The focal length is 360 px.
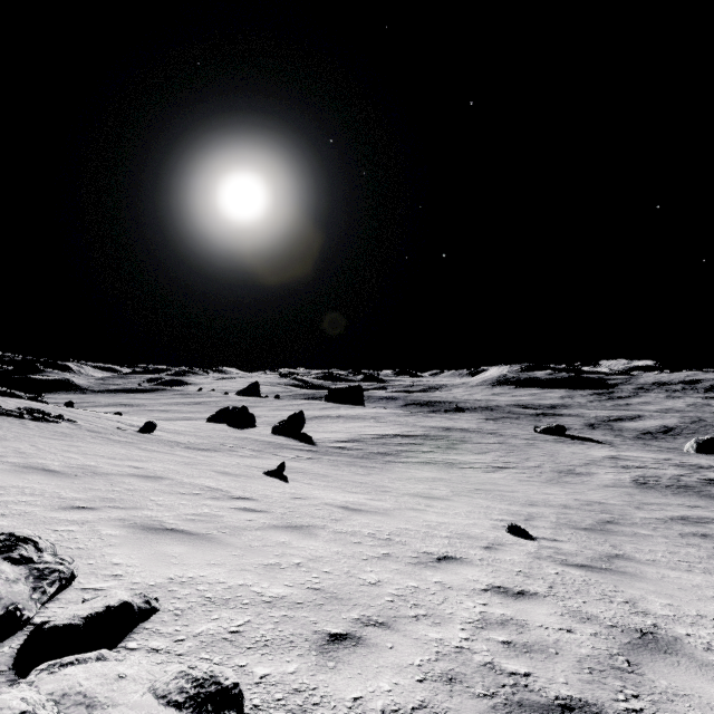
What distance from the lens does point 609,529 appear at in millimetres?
9008

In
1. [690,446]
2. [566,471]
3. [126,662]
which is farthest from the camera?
[690,446]

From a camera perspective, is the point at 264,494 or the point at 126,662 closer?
the point at 126,662

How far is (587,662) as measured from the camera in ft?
8.63

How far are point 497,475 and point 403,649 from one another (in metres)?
17.1

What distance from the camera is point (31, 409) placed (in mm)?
15016

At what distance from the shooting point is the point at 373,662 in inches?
86.0

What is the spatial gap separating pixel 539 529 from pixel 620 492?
1007 centimetres

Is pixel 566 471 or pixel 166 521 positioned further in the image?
pixel 566 471

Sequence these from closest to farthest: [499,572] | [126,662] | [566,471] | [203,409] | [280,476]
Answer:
[126,662]
[499,572]
[280,476]
[566,471]
[203,409]

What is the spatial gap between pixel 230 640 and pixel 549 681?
2042 mm

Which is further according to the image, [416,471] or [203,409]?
[203,409]

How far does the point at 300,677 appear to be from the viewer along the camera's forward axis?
1.92 m

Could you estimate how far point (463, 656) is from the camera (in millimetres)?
2426

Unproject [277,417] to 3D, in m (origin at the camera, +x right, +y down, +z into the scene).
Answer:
(-12.29, 9.37, 55.00)

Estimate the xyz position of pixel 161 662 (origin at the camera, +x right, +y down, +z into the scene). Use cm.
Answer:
(-102, 159, 187)

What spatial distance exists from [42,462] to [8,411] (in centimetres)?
946

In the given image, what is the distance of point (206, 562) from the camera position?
3.38 meters

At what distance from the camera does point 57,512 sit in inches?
167

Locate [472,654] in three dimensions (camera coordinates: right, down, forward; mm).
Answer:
(801, 2063, 2477)

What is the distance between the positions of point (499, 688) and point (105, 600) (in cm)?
242

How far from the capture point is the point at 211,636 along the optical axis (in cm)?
217

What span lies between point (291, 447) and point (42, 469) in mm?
14970
